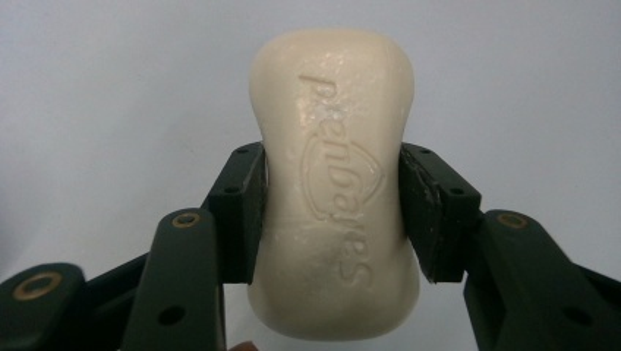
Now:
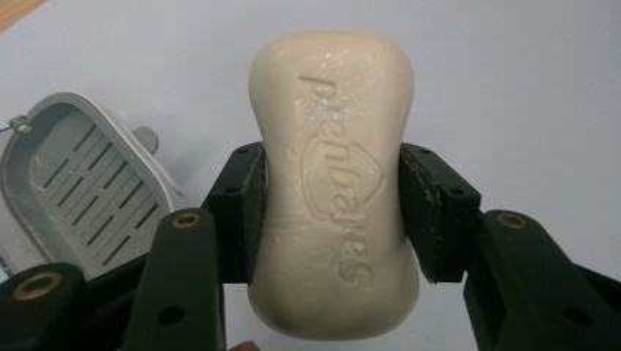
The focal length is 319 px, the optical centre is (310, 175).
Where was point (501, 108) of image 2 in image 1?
[391, 18]
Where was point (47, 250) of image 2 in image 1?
out of view
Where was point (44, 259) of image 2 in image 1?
out of view
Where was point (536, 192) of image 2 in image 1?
[440, 122]
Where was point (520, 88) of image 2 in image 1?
out of view
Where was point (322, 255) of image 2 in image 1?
moved
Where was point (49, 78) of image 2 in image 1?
out of view
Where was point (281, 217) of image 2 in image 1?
moved
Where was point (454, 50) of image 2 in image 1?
out of view
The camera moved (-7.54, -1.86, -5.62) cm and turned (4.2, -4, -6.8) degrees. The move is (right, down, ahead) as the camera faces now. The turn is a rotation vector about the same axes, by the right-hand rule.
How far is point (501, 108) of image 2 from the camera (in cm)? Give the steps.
Same point in image 1: (391, 18)
Lens distortion: small
With the camera's turn undone = (391, 18) rotated by (-4.2, 4, 6.8) degrees = (429, 55)
Parallax in x = 429 − 501 = -72 px
Pixels from centre = 429 − 310 = 119 px
Depth = (focal length × move right − pixels from centre × move ahead) ÷ parallax = (319 × (-7.54) − 119 × (-5.62)) ÷ (-72) = (-2405.26 − (-668.78)) ÷ (-72) = -1736.48 ÷ (-72) = 24.1 cm
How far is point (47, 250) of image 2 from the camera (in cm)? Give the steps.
Same point in image 1: out of view, so can't triangulate
Estimated depth ≈ 18.3 cm
